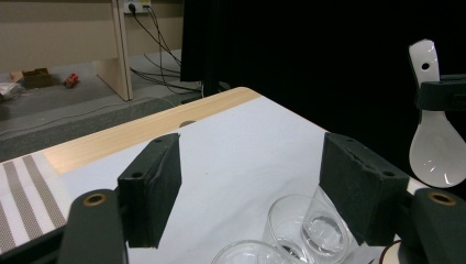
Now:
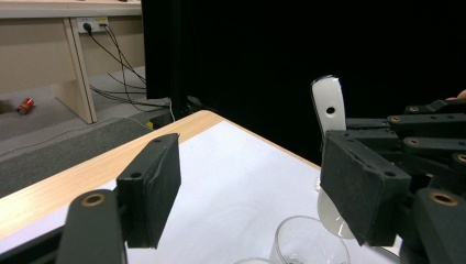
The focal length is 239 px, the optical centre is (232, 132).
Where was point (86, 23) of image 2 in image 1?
[131, 4]
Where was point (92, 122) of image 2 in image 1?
[129, 100]
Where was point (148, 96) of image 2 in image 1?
[182, 78]
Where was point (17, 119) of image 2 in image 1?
[63, 91]
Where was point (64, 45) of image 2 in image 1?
[110, 24]
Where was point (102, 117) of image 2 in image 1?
[138, 95]
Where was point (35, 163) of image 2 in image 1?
[78, 131]
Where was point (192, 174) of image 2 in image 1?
[232, 138]
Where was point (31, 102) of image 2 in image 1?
[76, 77]
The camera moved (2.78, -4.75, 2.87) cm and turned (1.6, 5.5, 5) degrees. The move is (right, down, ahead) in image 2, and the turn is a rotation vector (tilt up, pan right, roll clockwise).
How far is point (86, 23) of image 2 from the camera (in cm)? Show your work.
Same point in image 1: (131, 4)
Lens distortion: small
Without the rotation = (131, 4) rotated by (-1.6, -5.5, -5) degrees = (93, 17)
Shift in x = 93 - 86 = 7 px, too small to triangulate
Depth ≈ 133.3 cm
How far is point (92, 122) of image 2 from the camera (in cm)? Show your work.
Same point in image 1: (129, 100)
Lens distortion: small
Without the rotation = (129, 100) rotated by (-1.6, -5.5, -5) degrees = (99, 116)
Shift in x = 99 - 92 = 7 px, too small to triangulate
Depth ≈ 165.3 cm
